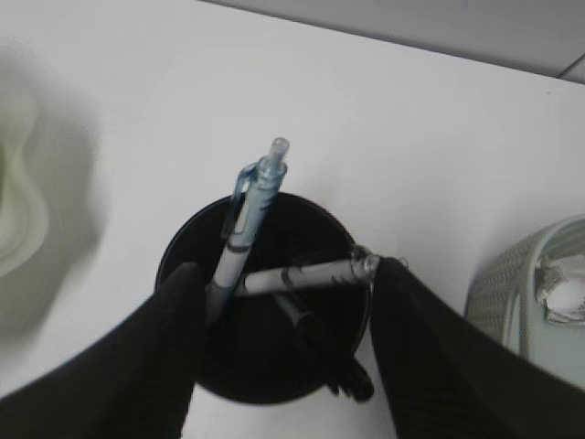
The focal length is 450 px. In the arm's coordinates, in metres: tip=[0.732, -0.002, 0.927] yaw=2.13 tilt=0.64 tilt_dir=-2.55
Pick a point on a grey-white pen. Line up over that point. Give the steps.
Grey-white pen: pixel (306, 275)
Spot straight below the gripper: (293, 297)
Gap right in the image ≈ 0.005 m
Gap up in the image ≈ 0.008 m
Image right, in the arm's axes = (cos(yaw), sin(yaw)) = (cos(2.13), sin(2.13)) = (-0.531, 0.848)
Image up, in the arm's axes = (-sin(yaw), cos(yaw)) = (-0.848, -0.531)
Move = gap right * image right + gap up * image up = 0.005 * (-0.531, 0.848) + 0.008 * (-0.848, -0.531) = (-0.009, 0.000) m
New position = tip + move = (0.732, -0.002) + (-0.009, 0.000) = (0.723, -0.002) m
Distance to move = sqrt((-0.009)^2 + 0.000^2) = 0.009 m
Lined up to begin with (within 0.02 m)? 0.009 < 0.02, so yes
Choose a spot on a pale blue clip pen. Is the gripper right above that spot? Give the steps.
Pale blue clip pen: pixel (247, 228)
Spot straight below the gripper: (293, 297)
Gap right in the image ≈ -0.018 m
Gap up in the image ≈ 0.026 m
Image right, in the arm's axes = (cos(yaw), sin(yaw)) = (cos(2.13), sin(2.13)) = (-0.531, 0.848)
Image up, in the arm's axes = (-sin(yaw), cos(yaw)) = (-0.848, -0.531)
Move = gap right * image right + gap up * image up = -0.018 * (-0.531, 0.848) + 0.026 * (-0.848, -0.531) = (-0.012, -0.029) m
New position = tip + move = (0.732, -0.002) + (-0.012, -0.029) = (0.720, -0.031) m
Distance to move = sqrt((-0.012)^2 + (-0.029)^2) = 0.031 m
Lined up (within 0.02 m)? 0.031 >= 0.02, so no
